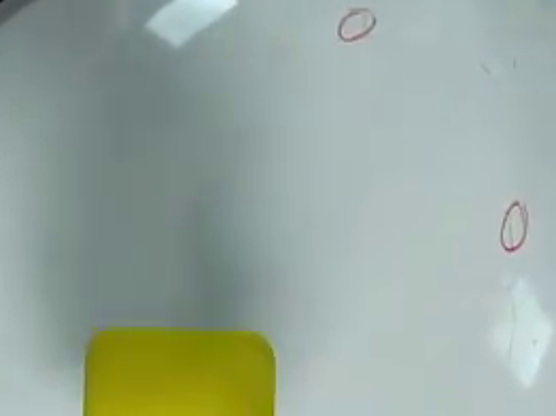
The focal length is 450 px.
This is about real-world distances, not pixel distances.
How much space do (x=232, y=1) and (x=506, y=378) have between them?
0.274 metres

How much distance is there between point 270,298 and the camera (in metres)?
0.200

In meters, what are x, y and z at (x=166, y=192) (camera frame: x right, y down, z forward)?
(-0.050, -0.008, 0.199)

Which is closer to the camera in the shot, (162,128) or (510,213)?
(162,128)

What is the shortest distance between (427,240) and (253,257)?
10.1cm

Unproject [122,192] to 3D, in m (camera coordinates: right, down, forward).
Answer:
(-0.069, -0.008, 0.193)

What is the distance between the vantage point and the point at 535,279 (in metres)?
0.265

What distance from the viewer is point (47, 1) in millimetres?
213

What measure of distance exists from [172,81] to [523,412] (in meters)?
0.282

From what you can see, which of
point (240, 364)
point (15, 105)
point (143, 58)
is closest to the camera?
point (240, 364)

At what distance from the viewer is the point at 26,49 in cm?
20.0

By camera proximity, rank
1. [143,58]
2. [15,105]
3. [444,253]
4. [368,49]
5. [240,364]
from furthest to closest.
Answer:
[368,49], [444,253], [143,58], [15,105], [240,364]

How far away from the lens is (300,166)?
0.225 meters

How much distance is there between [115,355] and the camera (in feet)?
0.299

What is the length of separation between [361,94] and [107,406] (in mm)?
219

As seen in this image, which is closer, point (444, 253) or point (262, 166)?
point (262, 166)

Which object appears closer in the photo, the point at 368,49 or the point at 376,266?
the point at 376,266

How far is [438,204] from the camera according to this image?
0.249 m

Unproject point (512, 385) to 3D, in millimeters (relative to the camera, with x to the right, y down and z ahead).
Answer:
(152, 97, 237)

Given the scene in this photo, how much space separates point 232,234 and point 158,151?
0.171ft

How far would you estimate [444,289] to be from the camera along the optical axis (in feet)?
0.769

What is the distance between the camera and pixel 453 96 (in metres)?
0.282

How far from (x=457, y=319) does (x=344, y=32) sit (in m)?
0.179
